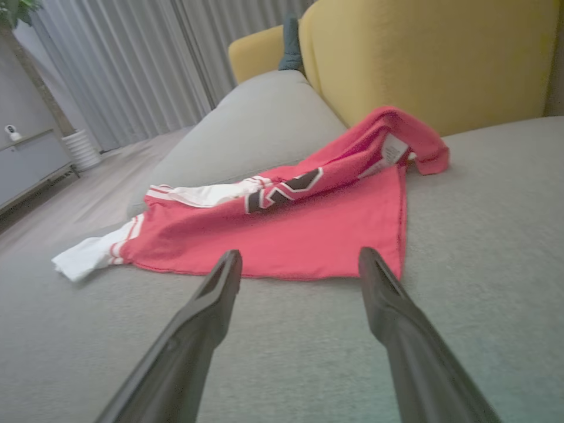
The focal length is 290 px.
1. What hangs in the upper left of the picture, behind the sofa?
Grey curtains
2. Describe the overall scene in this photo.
A red garment with white trim and dark markings lies partly folded on a grey sofa, with two dark gripper fingers in the foreground. Yellow and grey cushioned parts of the sofa rise behind it. In the background are grey curtains, a pale floor, a low cabinet and part of a plant.
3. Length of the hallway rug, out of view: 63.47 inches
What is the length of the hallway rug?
The hallway rug is 63.47 inches long.
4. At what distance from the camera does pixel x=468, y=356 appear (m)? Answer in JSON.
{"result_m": 0.138}
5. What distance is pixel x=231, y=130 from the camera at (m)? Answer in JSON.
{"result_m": 0.845}
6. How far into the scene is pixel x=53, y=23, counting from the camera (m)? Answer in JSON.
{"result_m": 3.311}
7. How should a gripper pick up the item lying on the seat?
Pinch a raised fold of the fabric gently and lift it slowly so it doesn't snag.
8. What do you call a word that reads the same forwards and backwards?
A palindrome
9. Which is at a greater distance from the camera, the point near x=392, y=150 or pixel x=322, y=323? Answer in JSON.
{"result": "point near x=392, y=150"}
